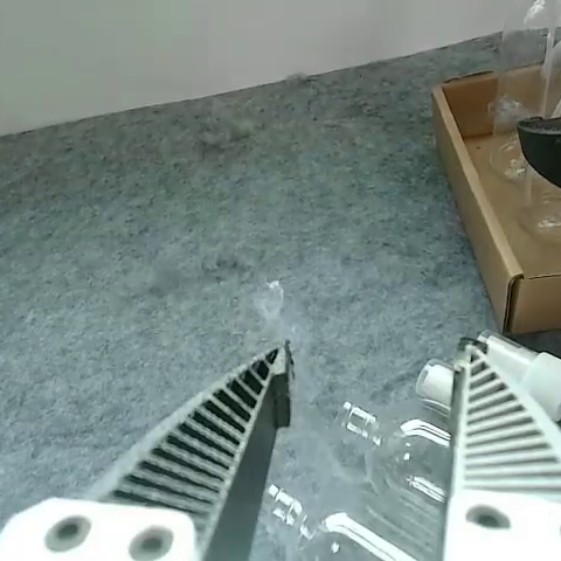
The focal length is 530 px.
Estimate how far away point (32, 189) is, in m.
0.396
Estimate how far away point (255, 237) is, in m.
0.315
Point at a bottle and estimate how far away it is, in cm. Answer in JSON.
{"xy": [403, 443], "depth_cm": 21.8}
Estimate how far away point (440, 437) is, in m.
0.217
